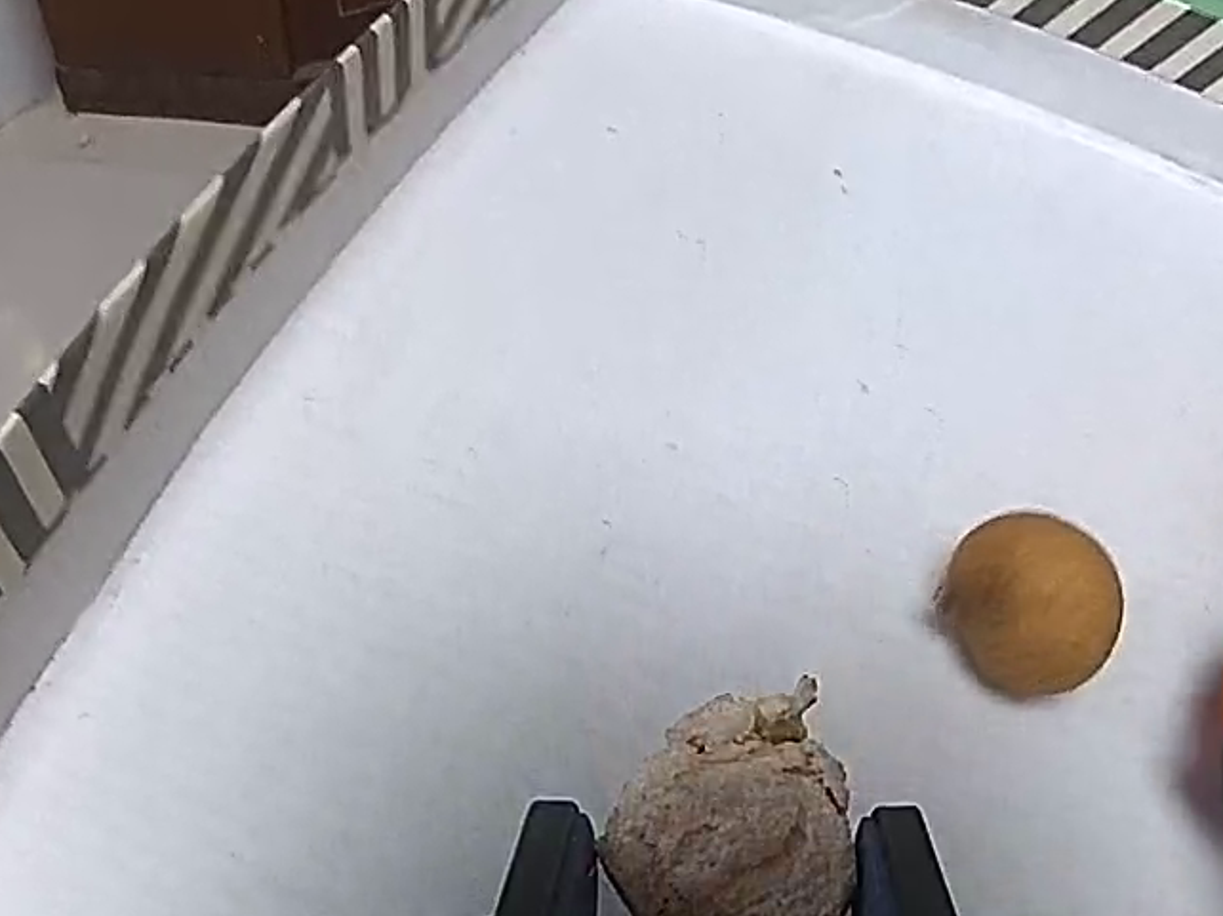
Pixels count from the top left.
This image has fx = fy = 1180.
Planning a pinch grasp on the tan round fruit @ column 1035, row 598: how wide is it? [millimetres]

23 mm

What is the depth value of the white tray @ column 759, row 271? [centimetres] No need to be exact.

20 cm

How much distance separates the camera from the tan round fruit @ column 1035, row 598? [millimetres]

149 mm

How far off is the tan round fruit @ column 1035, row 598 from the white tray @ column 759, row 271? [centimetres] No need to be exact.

8 cm

